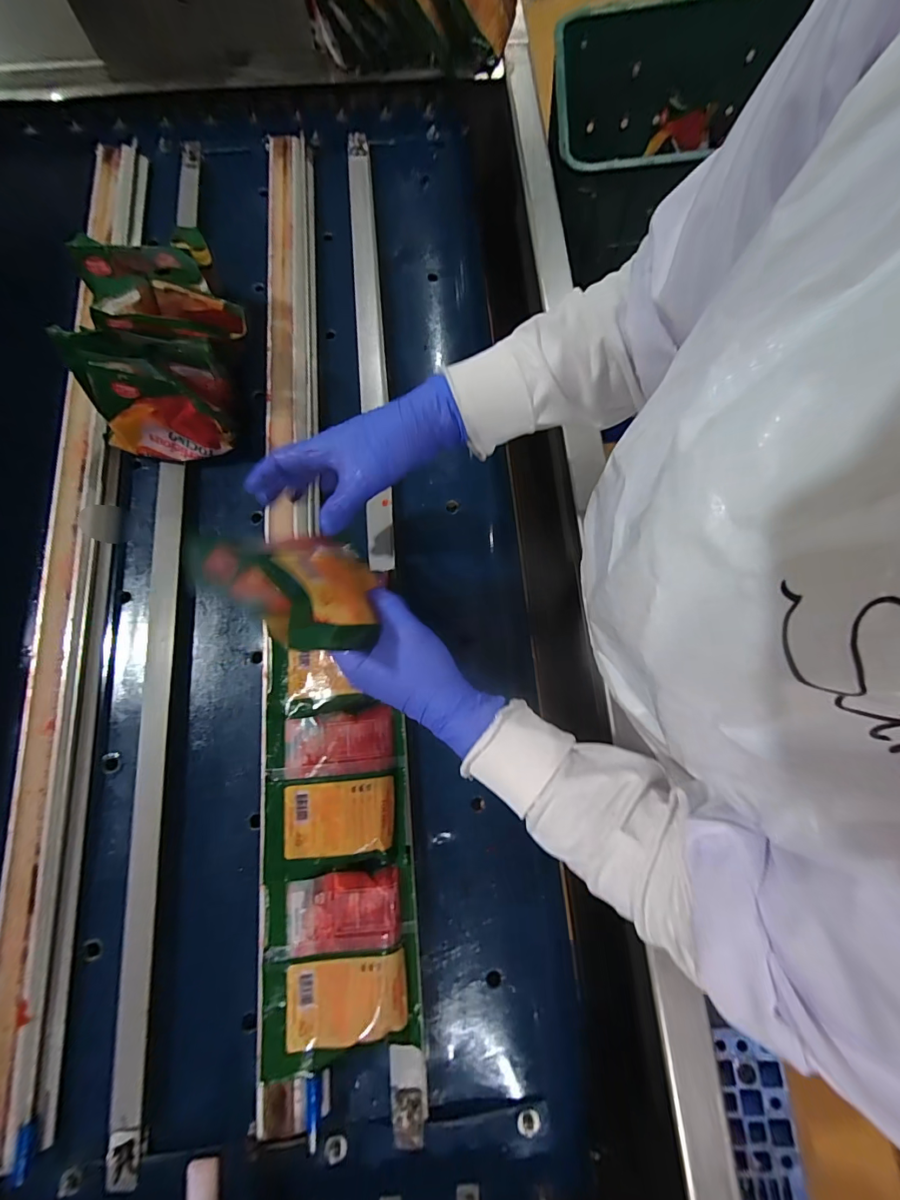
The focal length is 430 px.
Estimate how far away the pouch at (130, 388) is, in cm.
45.4
